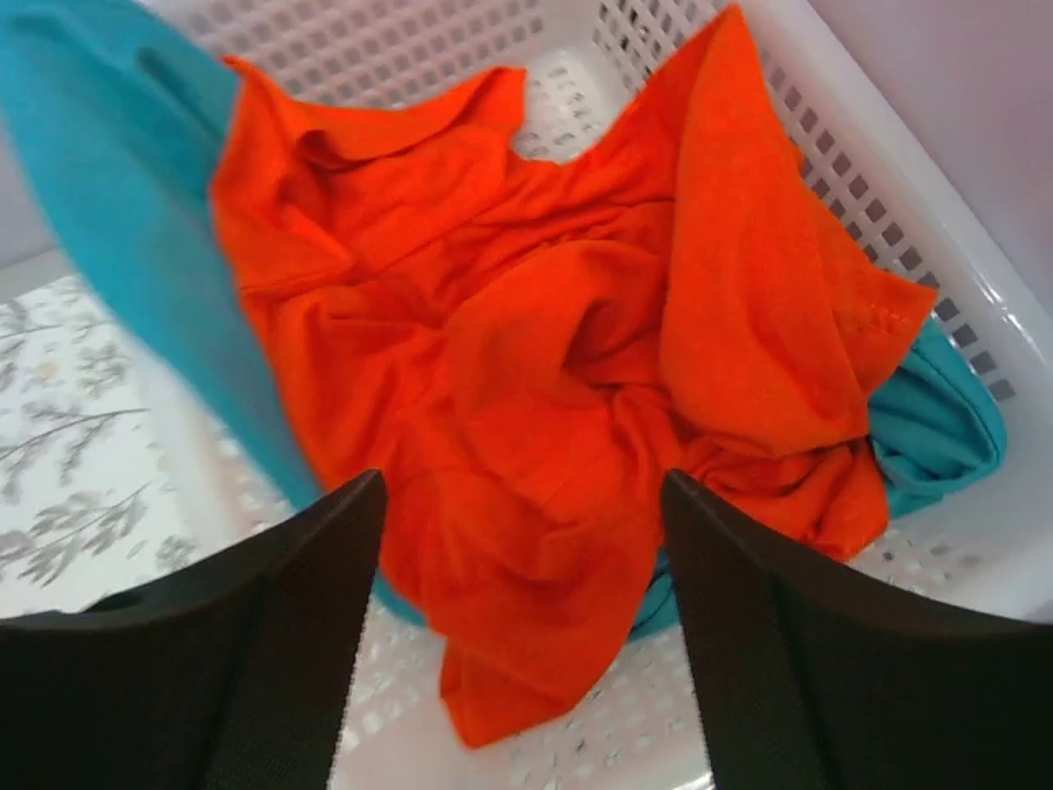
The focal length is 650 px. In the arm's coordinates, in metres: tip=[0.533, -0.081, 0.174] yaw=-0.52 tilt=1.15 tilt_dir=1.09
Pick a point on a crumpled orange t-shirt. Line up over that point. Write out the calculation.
Crumpled orange t-shirt: pixel (543, 362)
Going straight down, the gripper lands at: (547, 521)
Offset right in the picture ~ 0.002 m
Offset up in the picture ~ 0.049 m
Picture right, in the arm's axes = (cos(yaw), sin(yaw)) = (cos(-0.52), sin(-0.52)) = (0.868, -0.497)
Picture up, in the arm's axes = (-sin(yaw), cos(yaw)) = (0.497, 0.868)
Move = offset right * picture right + offset up * picture up = 0.002 * (0.868, -0.497) + 0.049 * (0.497, 0.868) = (0.026, 0.042) m
New position = tip + move = (0.533, -0.081) + (0.026, 0.042) = (0.559, -0.039) m
Length of the move = sqrt(0.026**2 + 0.042**2) = 0.049 m
Lined up to begin with (within 0.02 m)? 0.049 >= 0.02, so no
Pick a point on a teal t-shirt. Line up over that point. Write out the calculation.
Teal t-shirt: pixel (115, 183)
Going straight down, the gripper lands at: (547, 521)
Offset right in the picture ~ -0.153 m
Offset up in the picture ~ 0.119 m
Picture right, in the arm's axes = (cos(yaw), sin(yaw)) = (cos(-0.52), sin(-0.52)) = (0.868, -0.497)
Picture up, in the arm's axes = (-sin(yaw), cos(yaw)) = (0.497, 0.868)
Move = offset right * picture right + offset up * picture up = -0.153 * (0.868, -0.497) + 0.119 * (0.497, 0.868) = (-0.074, 0.179) m
New position = tip + move = (0.533, -0.081) + (-0.074, 0.179) = (0.459, 0.098) m
Length of the move = sqrt((-0.074)**2 + 0.179**2) = 0.194 m
Lined up to begin with (within 0.02 m)? 0.194 >= 0.02, so no
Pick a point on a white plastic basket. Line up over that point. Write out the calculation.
White plastic basket: pixel (922, 183)
Going straight down, the gripper lands at: (547, 521)
Offset right in the picture ~ 0.128 m
Offset up in the picture ~ 0.106 m
Picture right, in the arm's axes = (cos(yaw), sin(yaw)) = (cos(-0.52), sin(-0.52)) = (0.868, -0.497)
Picture up, in the arm's axes = (-sin(yaw), cos(yaw)) = (0.497, 0.868)
Move = offset right * picture right + offset up * picture up = 0.128 * (0.868, -0.497) + 0.106 * (0.497, 0.868) = (0.164, 0.028) m
New position = tip + move = (0.533, -0.081) + (0.164, 0.028) = (0.697, -0.053) m
Length of the move = sqrt(0.164**2 + 0.028**2) = 0.166 m
Lined up to begin with (within 0.02 m)? 0.166 >= 0.02, so no
